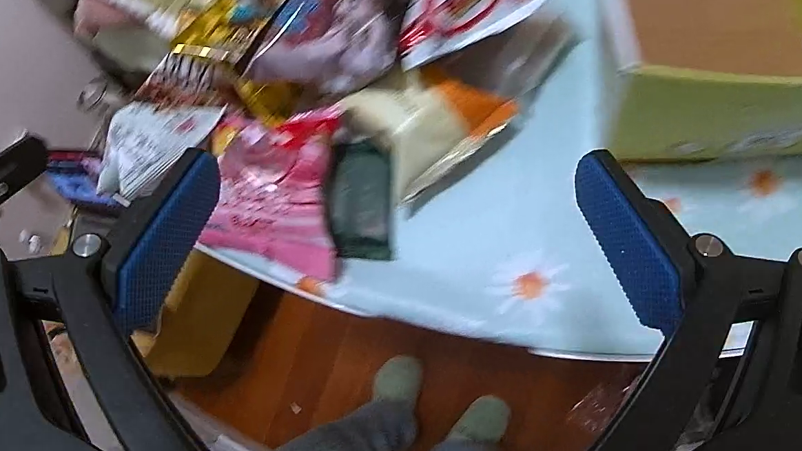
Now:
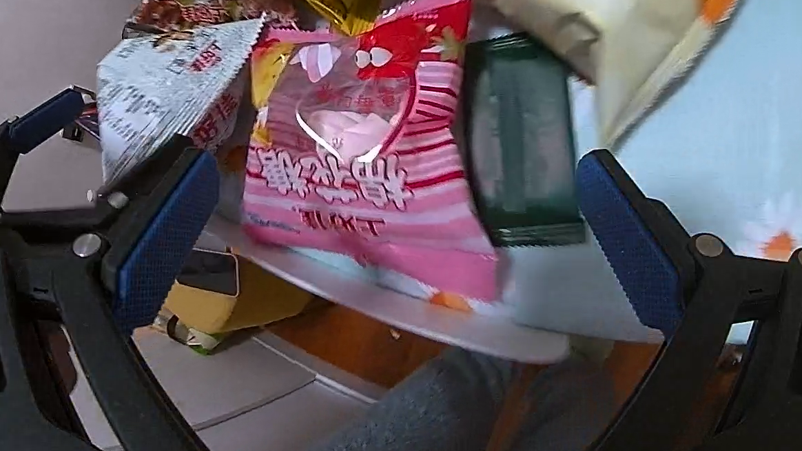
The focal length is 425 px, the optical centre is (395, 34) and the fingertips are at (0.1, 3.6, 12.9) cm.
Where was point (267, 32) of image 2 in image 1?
[226, 116]
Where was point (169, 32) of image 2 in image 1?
[163, 105]
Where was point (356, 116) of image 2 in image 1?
[267, 166]
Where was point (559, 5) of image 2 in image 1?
[377, 125]
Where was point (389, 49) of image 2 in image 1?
[289, 136]
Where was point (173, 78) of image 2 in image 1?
[166, 132]
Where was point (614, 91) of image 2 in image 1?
[402, 175]
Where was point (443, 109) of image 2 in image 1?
[313, 169]
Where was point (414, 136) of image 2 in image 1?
[296, 179]
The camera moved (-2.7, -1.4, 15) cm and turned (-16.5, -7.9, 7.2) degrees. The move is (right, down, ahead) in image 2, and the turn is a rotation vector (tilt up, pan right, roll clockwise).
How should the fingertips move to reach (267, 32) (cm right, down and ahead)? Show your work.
In image 1: (226, 116)
Lens distortion: too large to triangulate
Estimated depth ≈ 21.7 cm
Right of the camera ≈ -6.7 cm
Down from the camera ≈ -0.1 cm
Offset = (right, down, depth) - fingertips = (-6.7, -0.1, 21.7) - (0.1, 3.6, 12.9) = (-6.8, -3.7, 8.8) cm
Between the fingers? no
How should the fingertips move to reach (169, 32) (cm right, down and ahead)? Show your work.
In image 1: (163, 105)
Lens distortion: too large to triangulate
Estimated depth ≈ 23.3 cm
Right of the camera ≈ -13.8 cm
Down from the camera ≈ -0.2 cm
Offset = (right, down, depth) - fingertips = (-13.8, -0.2, 23.3) - (0.1, 3.6, 12.9) = (-13.9, -3.8, 10.4) cm
Between the fingers? no
